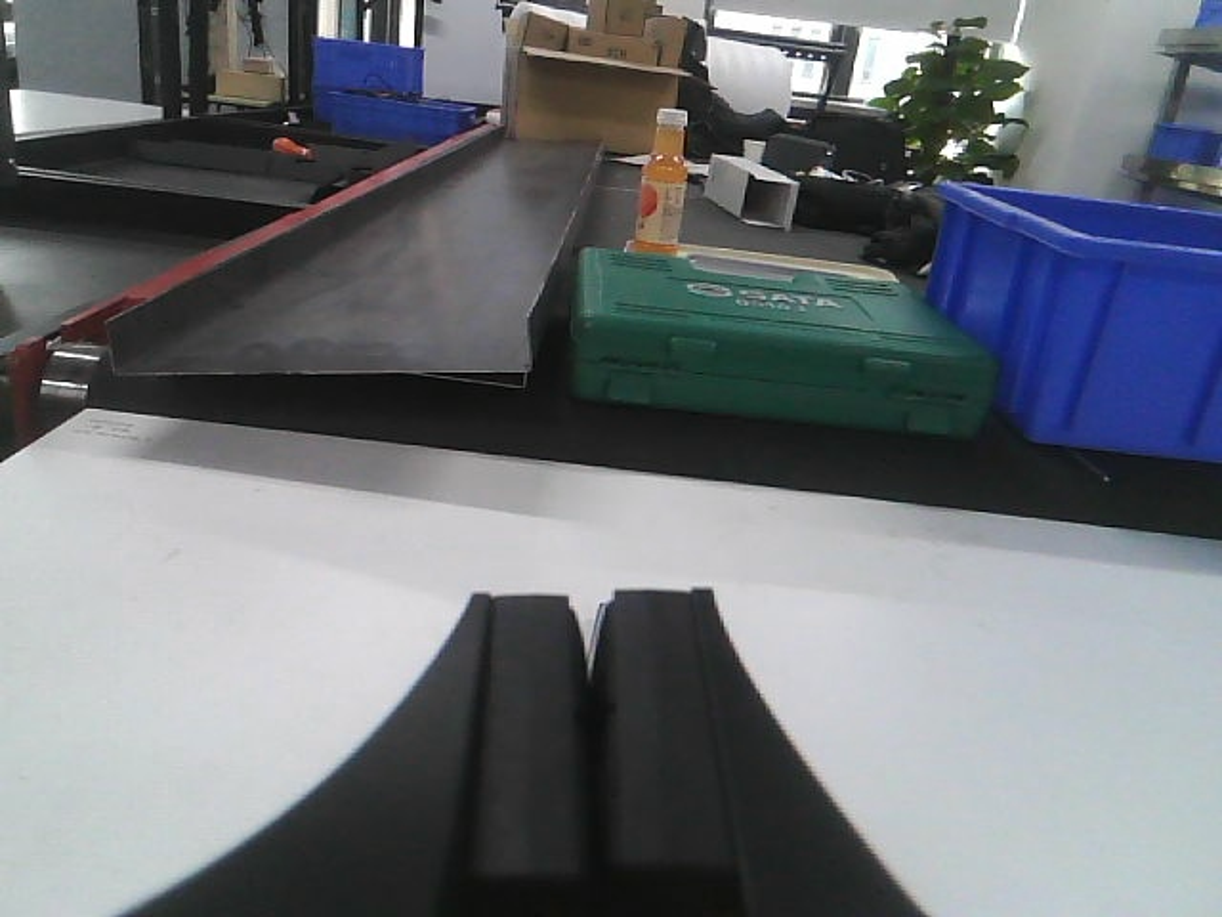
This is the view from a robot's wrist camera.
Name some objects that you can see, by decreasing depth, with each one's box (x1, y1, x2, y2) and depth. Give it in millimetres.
- cardboard box: [643, 17, 687, 67]; 2647 mm
- cardboard box: [565, 29, 659, 65]; 2612 mm
- cardboard box: [504, 48, 687, 155]; 2600 mm
- cardboard box: [705, 155, 798, 229]; 1777 mm
- orange bottle: [632, 109, 687, 254]; 1268 mm
- green tool case: [571, 248, 997, 437]; 745 mm
- blue plastic bin: [928, 183, 1222, 462]; 740 mm

